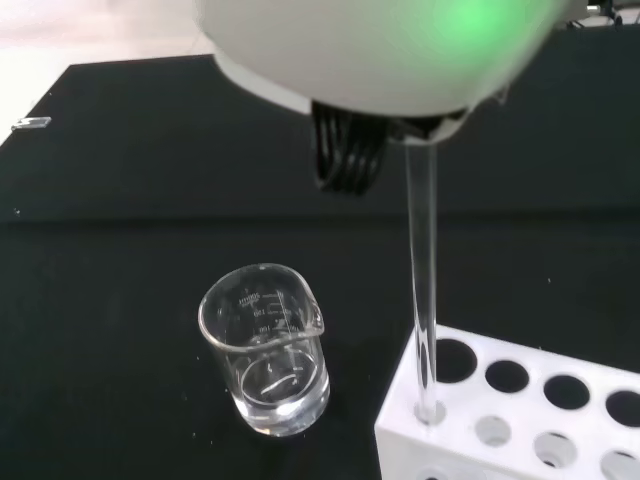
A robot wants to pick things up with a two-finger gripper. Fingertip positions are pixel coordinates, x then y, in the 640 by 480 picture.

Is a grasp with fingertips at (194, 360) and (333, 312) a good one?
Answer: Yes

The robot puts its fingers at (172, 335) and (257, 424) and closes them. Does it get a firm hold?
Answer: No

